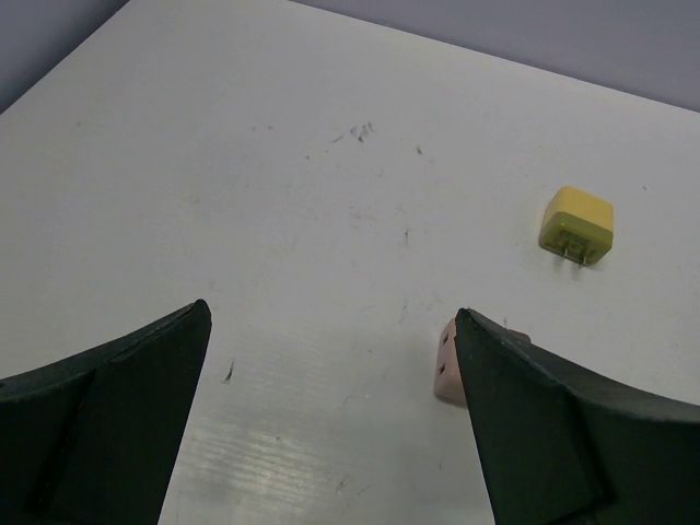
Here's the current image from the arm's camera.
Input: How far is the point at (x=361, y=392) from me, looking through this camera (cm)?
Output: 22.8
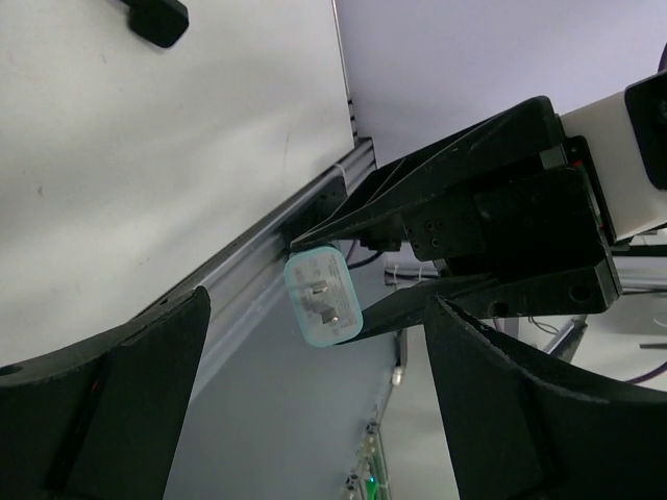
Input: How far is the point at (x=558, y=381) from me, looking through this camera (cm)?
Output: 7.2
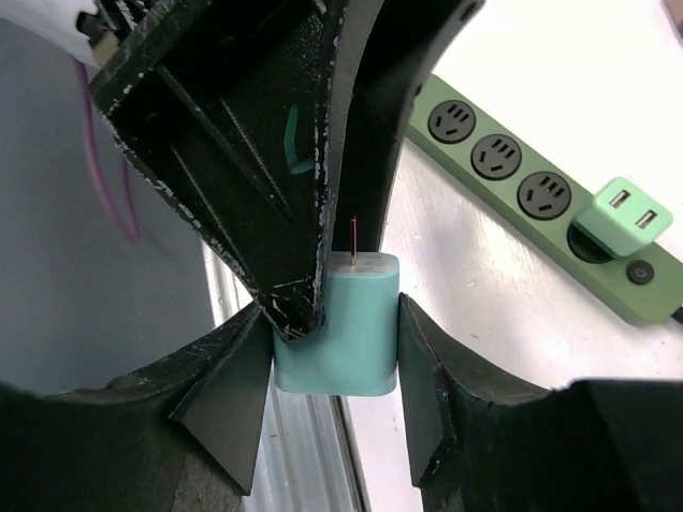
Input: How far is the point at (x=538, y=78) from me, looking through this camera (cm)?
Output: 34.2
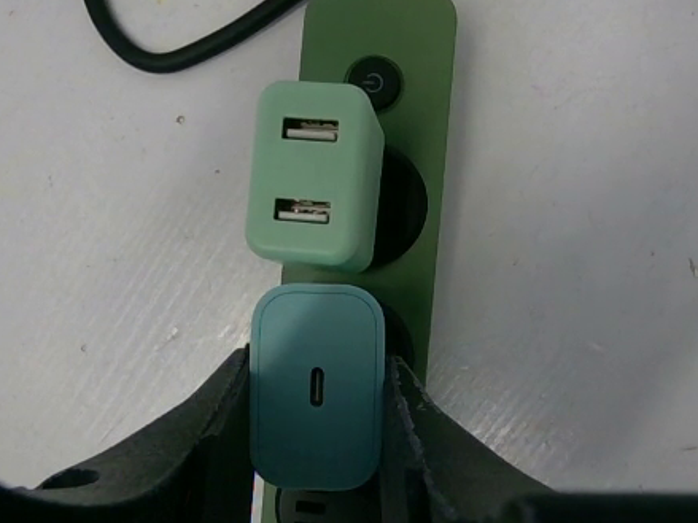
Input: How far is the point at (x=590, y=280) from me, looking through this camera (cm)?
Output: 20.4
